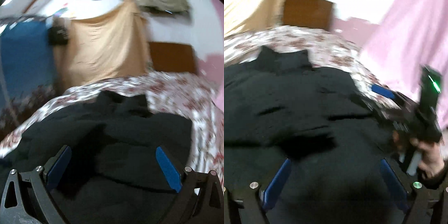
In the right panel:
How far does the floral bedspread at pixel (317, 41) lie from the point of view of this shot?
89.5 centimetres.
closer one? point (380, 68) / point (277, 166)
Point (277, 166).
Please identify which of point (435, 166) and point (374, 80) is nearest the camera.
Point (435, 166).
Which has the larger depth value, point (256, 165) or point (279, 27)?
Point (279, 27).
need distance point (256, 165) to point (378, 30)
106.5 centimetres.
please estimate depth for point (378, 30)
79.6 centimetres.
